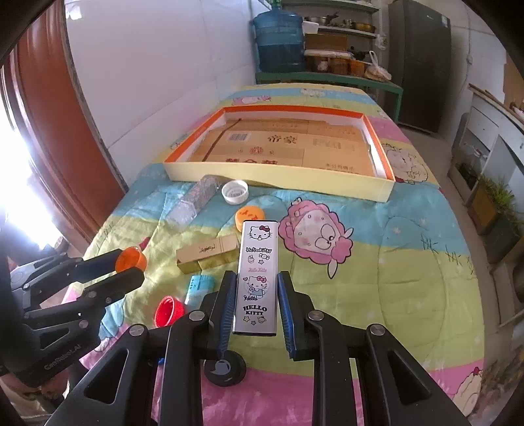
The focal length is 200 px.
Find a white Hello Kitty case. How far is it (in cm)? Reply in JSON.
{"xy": [257, 272], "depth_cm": 12.1}
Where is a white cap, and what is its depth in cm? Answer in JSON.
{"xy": [235, 192], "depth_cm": 23.5}
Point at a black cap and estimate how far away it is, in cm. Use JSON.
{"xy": [224, 369], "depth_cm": 11.2}
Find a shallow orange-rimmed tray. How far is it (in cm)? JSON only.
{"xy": [278, 170], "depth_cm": 21.7}
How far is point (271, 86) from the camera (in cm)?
64.0
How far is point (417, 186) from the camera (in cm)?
21.9
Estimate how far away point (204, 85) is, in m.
0.463
